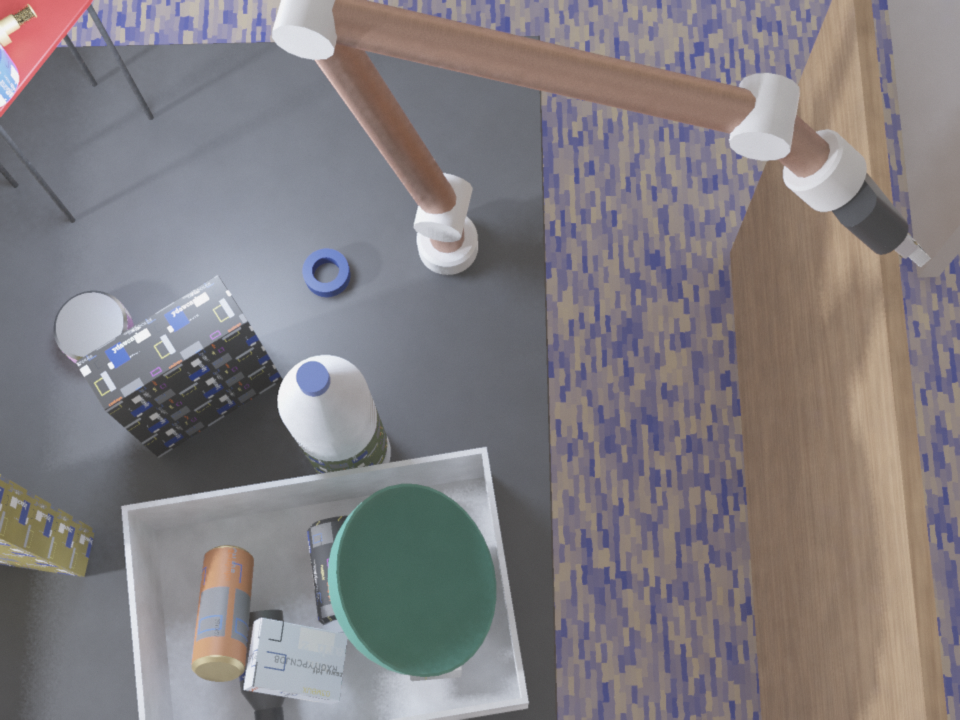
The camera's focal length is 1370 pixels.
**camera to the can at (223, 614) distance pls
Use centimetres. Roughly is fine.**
About 139 centimeters from the camera.

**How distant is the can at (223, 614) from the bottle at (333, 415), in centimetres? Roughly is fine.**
That's roughly 26 centimeters.

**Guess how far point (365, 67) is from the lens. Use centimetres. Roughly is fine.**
About 122 centimeters.

